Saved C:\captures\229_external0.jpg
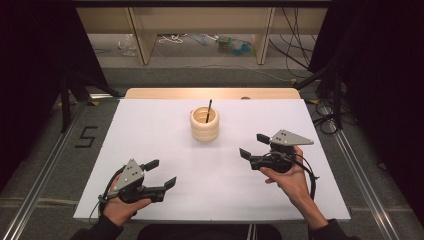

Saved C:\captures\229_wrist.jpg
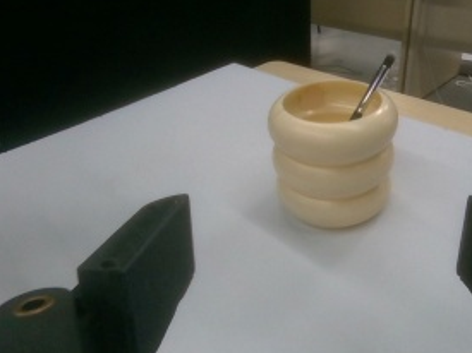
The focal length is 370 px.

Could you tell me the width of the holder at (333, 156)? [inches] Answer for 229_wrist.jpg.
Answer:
3.7 in wide.
